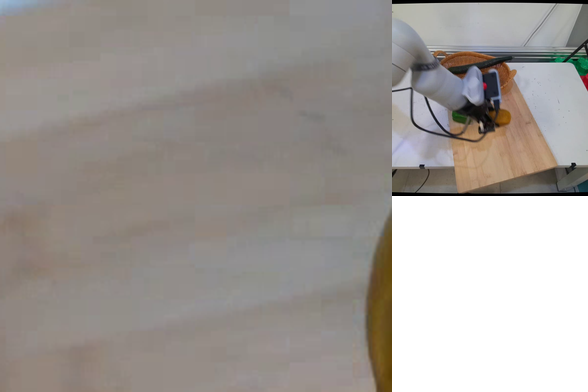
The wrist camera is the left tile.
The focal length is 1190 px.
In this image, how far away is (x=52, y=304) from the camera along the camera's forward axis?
39.1cm

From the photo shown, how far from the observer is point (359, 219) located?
36.2 centimetres

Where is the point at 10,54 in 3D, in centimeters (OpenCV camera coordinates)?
(-6.3, -4.9, 42.6)

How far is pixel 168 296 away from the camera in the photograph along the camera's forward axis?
37.8 centimetres

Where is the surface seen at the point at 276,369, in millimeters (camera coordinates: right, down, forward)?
(24, 53, 358)

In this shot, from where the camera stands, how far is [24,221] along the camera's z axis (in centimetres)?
40.3

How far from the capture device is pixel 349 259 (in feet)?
1.18

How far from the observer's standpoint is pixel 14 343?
1.283 feet

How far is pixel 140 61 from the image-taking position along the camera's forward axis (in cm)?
40.6

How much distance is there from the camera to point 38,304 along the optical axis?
39.2cm

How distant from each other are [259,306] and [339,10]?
0.326 ft

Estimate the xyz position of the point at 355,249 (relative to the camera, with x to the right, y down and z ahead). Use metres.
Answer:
(0.048, 0.016, 0.360)

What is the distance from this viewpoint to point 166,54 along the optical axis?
40.3 cm

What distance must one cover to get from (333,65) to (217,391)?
4.31 inches

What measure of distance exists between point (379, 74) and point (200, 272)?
0.277 feet

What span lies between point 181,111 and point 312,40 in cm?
4.8
